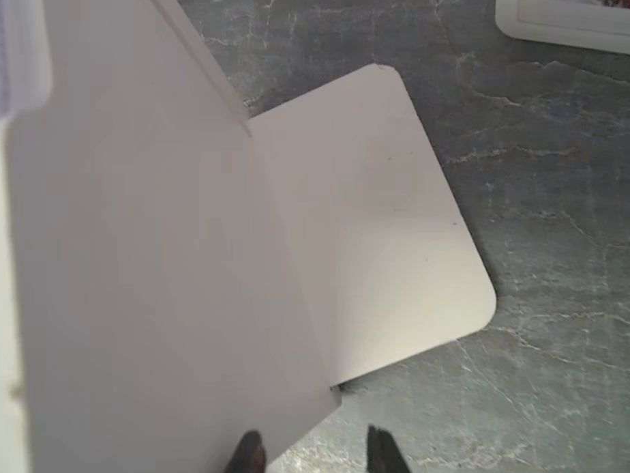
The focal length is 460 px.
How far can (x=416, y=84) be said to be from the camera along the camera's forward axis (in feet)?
0.831

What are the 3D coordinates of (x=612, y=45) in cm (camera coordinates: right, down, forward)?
(13.9, -8.4, 21.0)

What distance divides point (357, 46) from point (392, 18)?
0.025 metres

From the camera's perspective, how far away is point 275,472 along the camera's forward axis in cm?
26.6

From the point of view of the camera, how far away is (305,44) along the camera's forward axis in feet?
0.944

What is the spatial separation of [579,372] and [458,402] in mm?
54

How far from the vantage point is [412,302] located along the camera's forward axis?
0.239m

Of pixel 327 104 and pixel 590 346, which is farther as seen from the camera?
pixel 327 104

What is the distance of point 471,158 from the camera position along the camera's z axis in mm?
236

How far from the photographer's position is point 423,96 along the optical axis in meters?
0.250

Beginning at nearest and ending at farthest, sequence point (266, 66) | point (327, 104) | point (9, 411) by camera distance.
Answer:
point (9, 411) → point (327, 104) → point (266, 66)

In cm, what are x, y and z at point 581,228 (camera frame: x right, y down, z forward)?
(12.3, -0.4, 21.3)

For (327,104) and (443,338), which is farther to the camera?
(327,104)

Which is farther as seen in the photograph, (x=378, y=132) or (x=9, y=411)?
(x=378, y=132)

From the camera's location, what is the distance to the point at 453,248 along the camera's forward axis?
233mm

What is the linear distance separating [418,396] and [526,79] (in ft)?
0.520

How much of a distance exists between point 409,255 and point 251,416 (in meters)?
0.142

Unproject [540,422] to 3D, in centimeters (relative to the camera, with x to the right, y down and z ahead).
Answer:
(10.1, 7.6, 21.3)

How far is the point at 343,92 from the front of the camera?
0.269 m

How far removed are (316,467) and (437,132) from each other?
18.0 cm

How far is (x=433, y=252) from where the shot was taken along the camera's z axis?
23.7 centimetres

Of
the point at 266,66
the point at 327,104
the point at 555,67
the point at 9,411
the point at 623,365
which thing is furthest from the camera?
the point at 266,66

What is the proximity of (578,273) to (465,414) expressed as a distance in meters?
0.081
